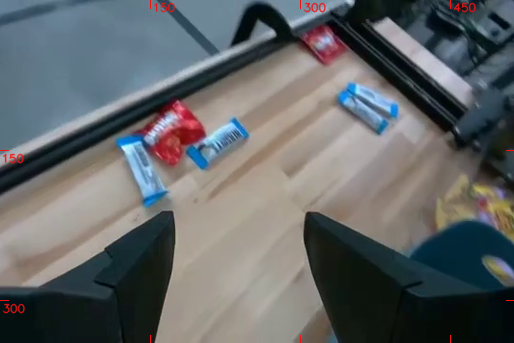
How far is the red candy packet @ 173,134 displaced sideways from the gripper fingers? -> Left 0.064 meters
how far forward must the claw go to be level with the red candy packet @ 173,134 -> 0.292 meters
